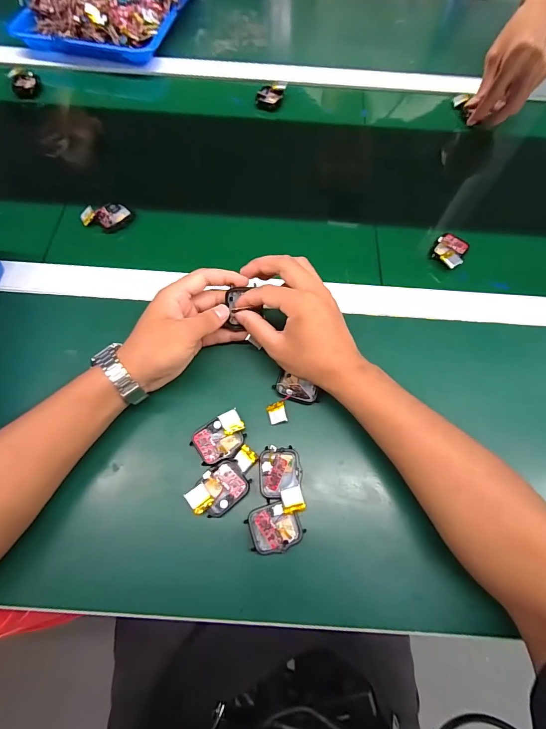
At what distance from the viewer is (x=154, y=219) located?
0.46 meters

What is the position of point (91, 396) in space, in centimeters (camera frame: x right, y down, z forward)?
(-15.3, 2.7, 28.6)

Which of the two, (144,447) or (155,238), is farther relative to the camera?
(155,238)

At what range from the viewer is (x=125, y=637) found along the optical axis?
45.2 cm

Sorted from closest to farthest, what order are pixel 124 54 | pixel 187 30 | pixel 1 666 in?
pixel 124 54, pixel 187 30, pixel 1 666

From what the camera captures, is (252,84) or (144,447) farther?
(252,84)

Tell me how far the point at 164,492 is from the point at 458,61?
1101mm

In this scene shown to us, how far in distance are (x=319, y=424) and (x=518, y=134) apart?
0.68 m

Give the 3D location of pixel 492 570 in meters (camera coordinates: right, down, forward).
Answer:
(0.161, 0.151, 0.248)

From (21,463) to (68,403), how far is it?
5.5cm

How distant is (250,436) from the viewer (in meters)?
0.34

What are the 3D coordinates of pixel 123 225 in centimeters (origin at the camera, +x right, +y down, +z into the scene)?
(-18.8, -17.4, 42.6)

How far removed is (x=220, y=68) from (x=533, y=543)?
75.0cm

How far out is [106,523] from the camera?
0.30 meters

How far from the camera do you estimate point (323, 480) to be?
0.32 metres

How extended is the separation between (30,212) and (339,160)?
80.4 centimetres

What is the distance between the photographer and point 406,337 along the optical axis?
15.24 inches

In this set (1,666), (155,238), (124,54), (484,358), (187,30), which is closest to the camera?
(484,358)

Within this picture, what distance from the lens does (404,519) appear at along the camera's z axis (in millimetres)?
310

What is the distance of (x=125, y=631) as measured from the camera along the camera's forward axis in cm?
45.6

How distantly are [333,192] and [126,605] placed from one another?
42.38 inches

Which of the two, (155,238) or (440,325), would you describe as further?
(155,238)

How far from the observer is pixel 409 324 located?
0.39 m
